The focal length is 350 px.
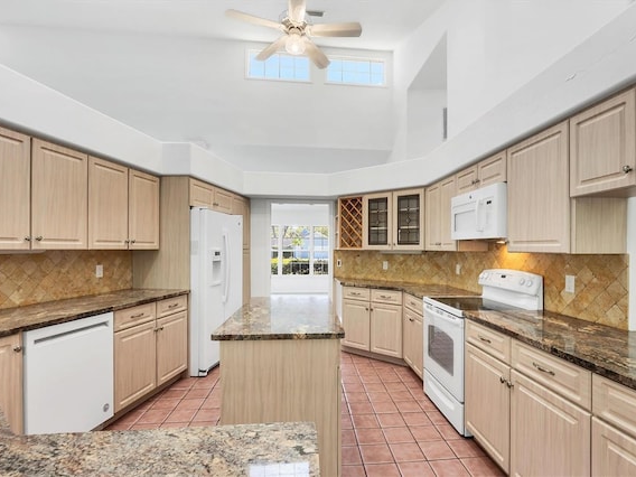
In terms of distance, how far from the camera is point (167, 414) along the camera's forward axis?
2880 mm

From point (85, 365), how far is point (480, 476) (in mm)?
2648

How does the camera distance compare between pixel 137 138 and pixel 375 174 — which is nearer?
pixel 137 138

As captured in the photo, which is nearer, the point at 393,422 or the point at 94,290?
the point at 393,422

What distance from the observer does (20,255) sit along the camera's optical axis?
269 cm

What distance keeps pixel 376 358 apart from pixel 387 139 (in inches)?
129

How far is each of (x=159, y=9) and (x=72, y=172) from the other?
2891 millimetres

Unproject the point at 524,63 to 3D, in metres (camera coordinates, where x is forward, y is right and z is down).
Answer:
(2.50, 1.53, -1.30)

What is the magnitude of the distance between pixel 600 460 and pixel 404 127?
14.2 ft

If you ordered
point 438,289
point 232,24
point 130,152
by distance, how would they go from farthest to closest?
point 232,24, point 438,289, point 130,152

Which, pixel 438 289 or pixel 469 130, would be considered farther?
pixel 438 289

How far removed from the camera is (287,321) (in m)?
2.09

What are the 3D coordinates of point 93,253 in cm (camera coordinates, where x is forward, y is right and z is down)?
(335, -211, 14)

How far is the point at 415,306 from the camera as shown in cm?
352

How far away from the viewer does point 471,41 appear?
325 cm

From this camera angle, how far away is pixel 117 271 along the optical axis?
142 inches

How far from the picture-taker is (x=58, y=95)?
2514 millimetres

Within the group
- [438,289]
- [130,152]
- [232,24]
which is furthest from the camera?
[232,24]

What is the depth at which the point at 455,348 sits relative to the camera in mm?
2497

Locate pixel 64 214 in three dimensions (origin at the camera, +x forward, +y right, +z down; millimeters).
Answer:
(2639, -1866, -177)

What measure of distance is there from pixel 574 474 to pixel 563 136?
164cm

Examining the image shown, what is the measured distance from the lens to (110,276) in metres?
3.53

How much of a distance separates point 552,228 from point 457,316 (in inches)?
34.6
